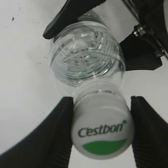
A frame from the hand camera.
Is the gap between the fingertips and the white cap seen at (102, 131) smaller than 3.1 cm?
yes
